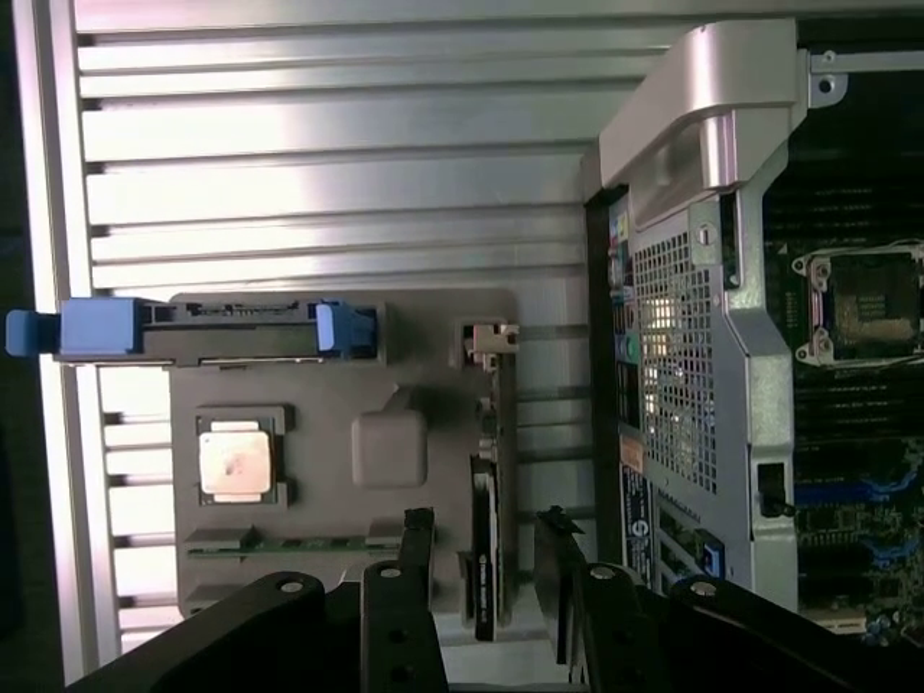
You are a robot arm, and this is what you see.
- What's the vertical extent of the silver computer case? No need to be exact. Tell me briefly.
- I'd say 168 millimeters.
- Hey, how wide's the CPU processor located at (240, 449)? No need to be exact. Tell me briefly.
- Probably around 49 millimeters.
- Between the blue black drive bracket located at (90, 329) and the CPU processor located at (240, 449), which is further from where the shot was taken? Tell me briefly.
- The farther one is the CPU processor.
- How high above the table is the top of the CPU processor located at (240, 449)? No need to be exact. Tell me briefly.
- Its top is 23 millimeters up.
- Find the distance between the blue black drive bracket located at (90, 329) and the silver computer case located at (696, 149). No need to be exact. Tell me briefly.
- Roughly 236 millimeters in a straight line.
